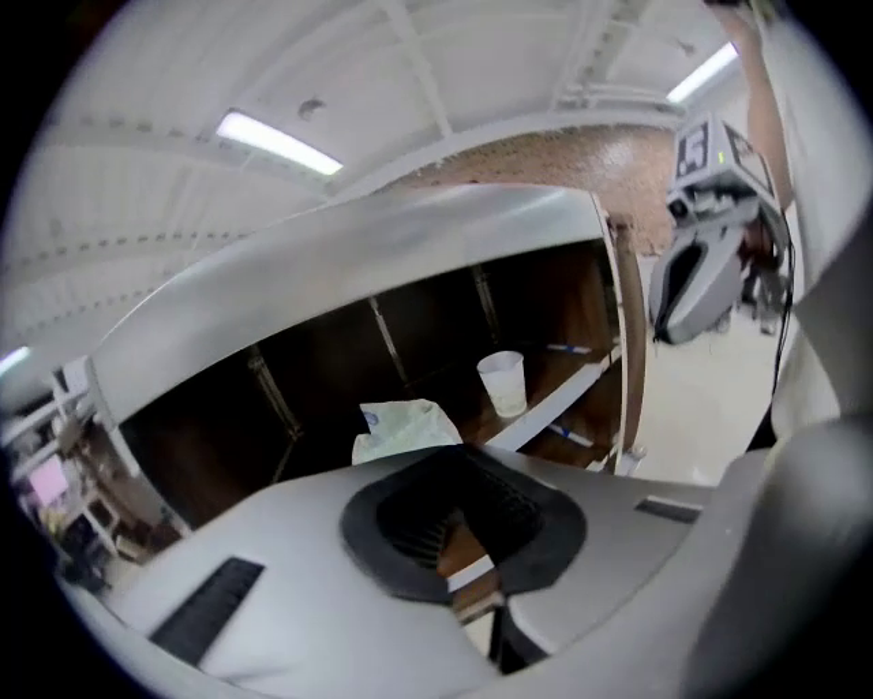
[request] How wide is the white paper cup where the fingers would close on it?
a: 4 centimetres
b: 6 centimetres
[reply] b
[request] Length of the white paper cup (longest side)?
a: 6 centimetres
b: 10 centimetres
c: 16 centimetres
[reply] b
